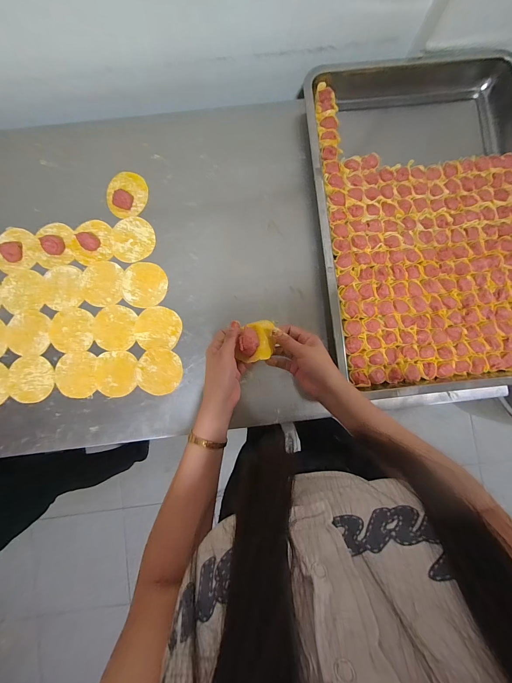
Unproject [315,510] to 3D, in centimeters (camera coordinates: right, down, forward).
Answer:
(4.4, 12.6, 21.9)

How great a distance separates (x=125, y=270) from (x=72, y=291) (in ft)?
0.338

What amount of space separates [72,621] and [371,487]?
1.832m

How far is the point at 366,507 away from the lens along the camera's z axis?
0.217 meters

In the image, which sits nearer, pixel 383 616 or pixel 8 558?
pixel 383 616

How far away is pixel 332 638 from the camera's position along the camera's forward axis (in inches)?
6.06

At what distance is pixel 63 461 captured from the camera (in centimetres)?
82.9

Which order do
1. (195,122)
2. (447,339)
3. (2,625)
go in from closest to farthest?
(447,339), (195,122), (2,625)

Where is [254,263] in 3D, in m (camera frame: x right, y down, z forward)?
(-0.004, -0.142, 0.535)

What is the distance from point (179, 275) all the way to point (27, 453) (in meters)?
0.421

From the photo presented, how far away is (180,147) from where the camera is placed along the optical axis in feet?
1.820

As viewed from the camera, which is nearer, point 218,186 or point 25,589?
point 218,186

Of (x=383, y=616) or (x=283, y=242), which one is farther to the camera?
(x=283, y=242)

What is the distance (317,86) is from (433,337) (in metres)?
0.492

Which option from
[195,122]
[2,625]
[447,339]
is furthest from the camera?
[2,625]

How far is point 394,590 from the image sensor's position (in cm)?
16.9

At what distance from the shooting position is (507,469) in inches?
49.89

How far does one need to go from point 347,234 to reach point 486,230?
247 millimetres

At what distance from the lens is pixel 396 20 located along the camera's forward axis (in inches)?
20.00

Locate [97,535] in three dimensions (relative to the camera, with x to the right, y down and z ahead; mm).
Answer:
(-798, 974, 1465)

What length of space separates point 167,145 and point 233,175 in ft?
0.455

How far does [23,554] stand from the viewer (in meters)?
1.305

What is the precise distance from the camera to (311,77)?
51.5cm
